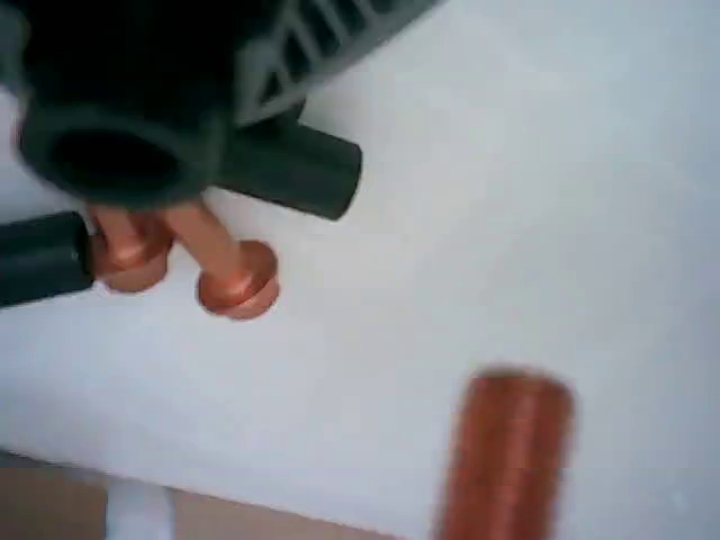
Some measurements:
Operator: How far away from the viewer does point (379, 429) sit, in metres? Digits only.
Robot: 0.278
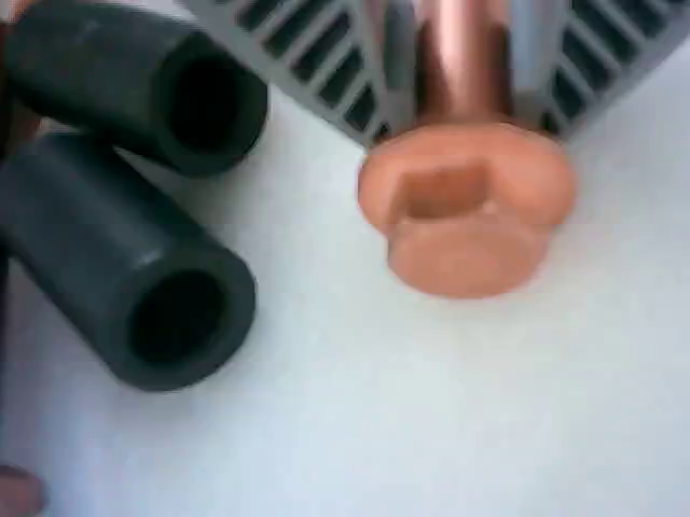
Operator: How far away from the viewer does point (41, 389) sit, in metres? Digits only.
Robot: 0.114
